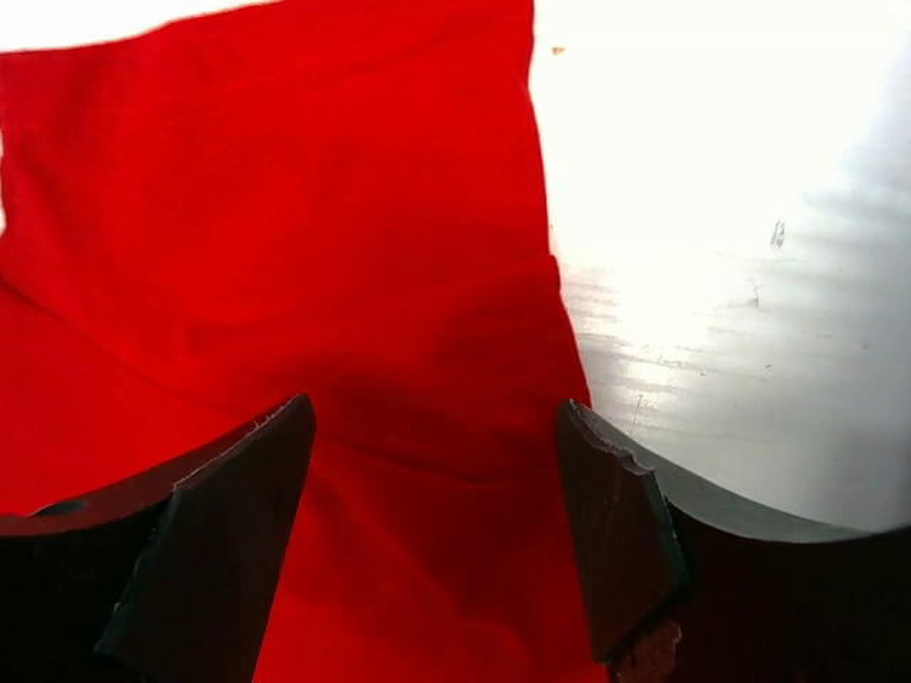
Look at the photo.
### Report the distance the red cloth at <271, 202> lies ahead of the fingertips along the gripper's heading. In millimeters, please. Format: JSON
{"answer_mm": 60}

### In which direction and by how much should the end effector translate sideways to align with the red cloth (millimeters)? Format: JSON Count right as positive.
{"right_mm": -51}

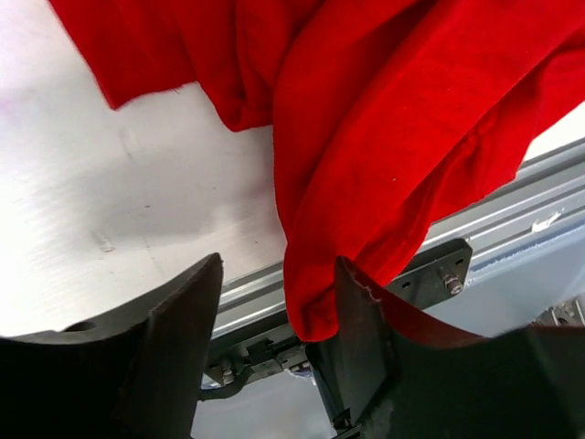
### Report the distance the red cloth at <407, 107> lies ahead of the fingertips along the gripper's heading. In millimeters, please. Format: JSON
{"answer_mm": 14}

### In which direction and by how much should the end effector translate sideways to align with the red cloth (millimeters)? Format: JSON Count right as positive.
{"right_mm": 41}

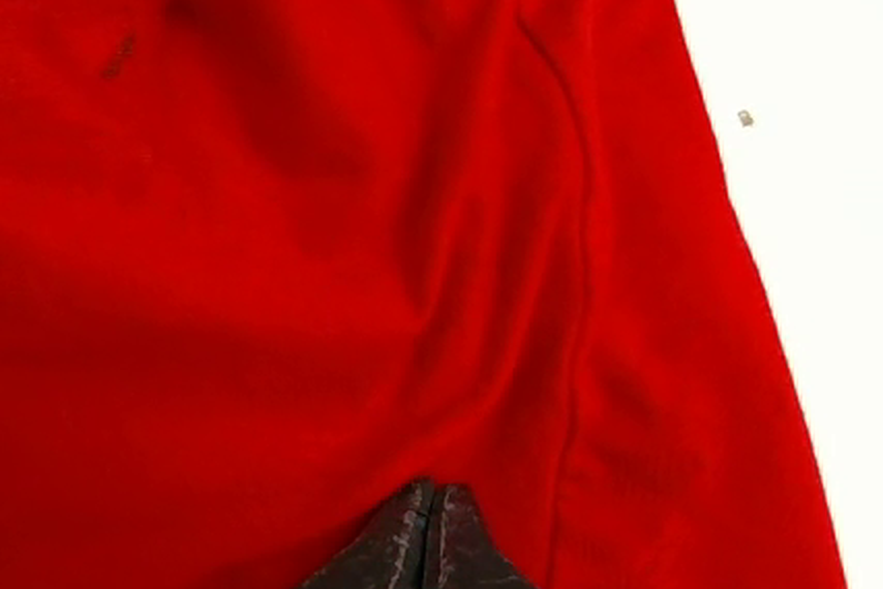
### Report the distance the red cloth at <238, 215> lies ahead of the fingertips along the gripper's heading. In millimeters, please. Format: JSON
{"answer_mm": 29}

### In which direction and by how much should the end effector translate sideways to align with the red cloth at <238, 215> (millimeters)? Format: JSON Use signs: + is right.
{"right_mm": -33}

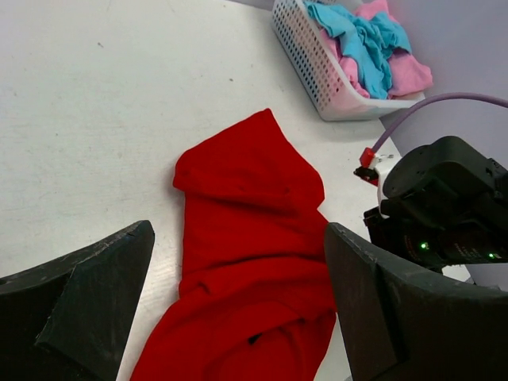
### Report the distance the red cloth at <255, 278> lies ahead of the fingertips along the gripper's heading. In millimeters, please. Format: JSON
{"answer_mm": 65}

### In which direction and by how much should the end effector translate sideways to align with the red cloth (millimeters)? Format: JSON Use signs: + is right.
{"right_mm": 13}

